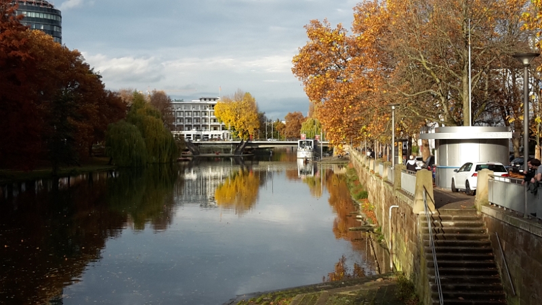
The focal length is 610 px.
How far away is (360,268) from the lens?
20.8m

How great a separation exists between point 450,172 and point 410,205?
7.07m

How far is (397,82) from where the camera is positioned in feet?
104

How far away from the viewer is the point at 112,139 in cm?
6894

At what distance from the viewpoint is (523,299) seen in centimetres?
1112

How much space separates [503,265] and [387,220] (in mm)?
10766

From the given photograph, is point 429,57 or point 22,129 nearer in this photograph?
point 429,57

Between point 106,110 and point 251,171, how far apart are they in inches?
744

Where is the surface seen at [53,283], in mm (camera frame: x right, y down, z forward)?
(-6762, 4070, 18875)

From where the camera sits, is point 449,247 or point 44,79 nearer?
point 449,247

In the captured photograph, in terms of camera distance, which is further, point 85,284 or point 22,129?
point 22,129

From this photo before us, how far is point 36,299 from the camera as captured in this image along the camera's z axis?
17.1m

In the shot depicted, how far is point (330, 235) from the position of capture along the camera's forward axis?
27.4 meters

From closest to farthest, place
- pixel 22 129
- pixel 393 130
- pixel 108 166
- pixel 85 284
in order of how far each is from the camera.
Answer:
pixel 85 284 < pixel 393 130 < pixel 22 129 < pixel 108 166

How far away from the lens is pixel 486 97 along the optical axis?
29.7 meters

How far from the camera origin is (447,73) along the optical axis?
3138cm

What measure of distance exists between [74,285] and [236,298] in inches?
206

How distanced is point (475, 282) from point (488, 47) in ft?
59.4

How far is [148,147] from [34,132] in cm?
2999

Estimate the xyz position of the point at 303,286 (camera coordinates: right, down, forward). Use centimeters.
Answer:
(96, 399, 1812)

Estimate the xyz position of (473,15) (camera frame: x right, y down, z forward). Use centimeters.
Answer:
(941, -638, 2828)

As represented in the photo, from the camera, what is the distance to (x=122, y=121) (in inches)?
2810

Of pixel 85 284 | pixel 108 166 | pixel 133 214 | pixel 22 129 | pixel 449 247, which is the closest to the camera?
pixel 449 247
